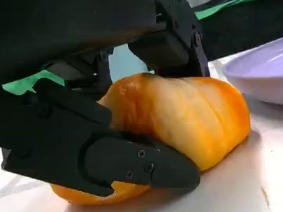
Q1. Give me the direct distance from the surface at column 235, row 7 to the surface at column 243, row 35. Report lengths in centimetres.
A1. 8.0 centimetres.

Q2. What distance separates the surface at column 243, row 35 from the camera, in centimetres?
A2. 73.7 centimetres.

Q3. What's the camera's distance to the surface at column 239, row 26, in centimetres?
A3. 72.8 centimetres.

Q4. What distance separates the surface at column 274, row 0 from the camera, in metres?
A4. 0.692 metres.

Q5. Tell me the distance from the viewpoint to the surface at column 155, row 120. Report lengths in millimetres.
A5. 125 millimetres.

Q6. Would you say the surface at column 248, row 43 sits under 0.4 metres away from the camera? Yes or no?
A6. No.

